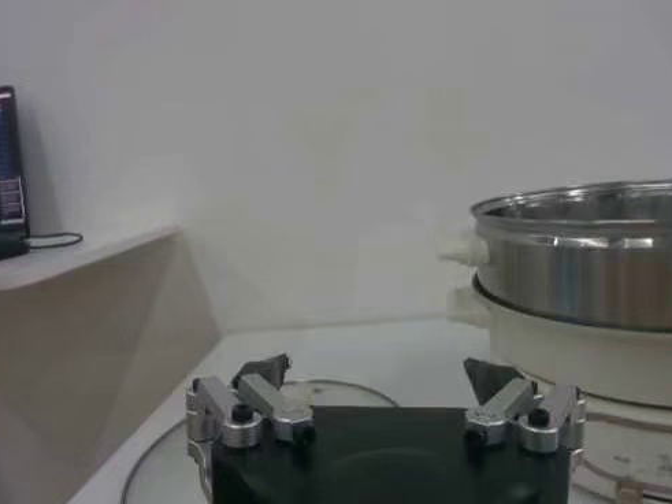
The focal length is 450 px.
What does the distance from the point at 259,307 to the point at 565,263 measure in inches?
23.00

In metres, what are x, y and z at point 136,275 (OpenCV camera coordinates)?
(-0.355, 0.043, 0.819)

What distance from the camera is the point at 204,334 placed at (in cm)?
82.7

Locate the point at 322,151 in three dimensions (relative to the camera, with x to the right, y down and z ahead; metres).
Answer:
(-0.021, -0.165, 0.747)

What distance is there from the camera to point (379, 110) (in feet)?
2.378

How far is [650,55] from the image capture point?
659 mm

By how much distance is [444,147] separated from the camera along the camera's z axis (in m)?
0.721

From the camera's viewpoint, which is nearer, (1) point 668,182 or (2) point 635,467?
(2) point 635,467

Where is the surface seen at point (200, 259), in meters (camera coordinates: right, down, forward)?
(-0.236, 0.014, 0.804)

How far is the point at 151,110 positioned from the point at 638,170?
798mm

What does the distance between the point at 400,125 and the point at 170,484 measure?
0.578 metres

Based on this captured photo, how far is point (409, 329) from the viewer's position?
0.723 metres

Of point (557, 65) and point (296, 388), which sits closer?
point (296, 388)

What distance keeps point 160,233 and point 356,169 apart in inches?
13.17

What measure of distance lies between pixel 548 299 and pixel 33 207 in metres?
0.862

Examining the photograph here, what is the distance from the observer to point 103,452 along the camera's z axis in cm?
90.3

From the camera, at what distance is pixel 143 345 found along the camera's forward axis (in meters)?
0.847

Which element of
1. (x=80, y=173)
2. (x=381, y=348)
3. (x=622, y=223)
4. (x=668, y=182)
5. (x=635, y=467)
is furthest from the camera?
(x=80, y=173)

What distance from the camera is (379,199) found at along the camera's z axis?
29.42 inches

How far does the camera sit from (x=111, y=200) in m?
0.806

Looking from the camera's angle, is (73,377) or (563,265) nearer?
(563,265)

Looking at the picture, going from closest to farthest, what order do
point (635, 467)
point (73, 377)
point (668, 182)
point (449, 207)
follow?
1. point (635, 467)
2. point (668, 182)
3. point (449, 207)
4. point (73, 377)

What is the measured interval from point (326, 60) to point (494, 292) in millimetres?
503
